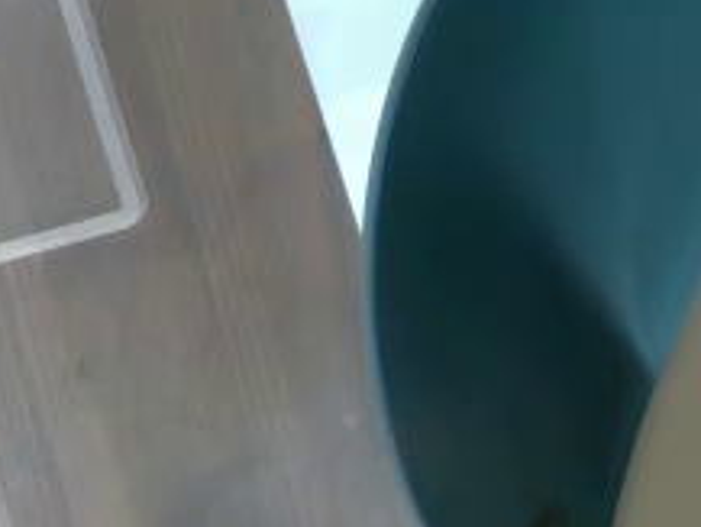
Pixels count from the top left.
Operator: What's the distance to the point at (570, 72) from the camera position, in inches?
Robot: ~7.3 in
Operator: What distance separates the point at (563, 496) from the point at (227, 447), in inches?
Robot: ~3.2 in
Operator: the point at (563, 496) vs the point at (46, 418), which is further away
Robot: the point at (46, 418)
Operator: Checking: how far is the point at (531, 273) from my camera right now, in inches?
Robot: ~7.6 in
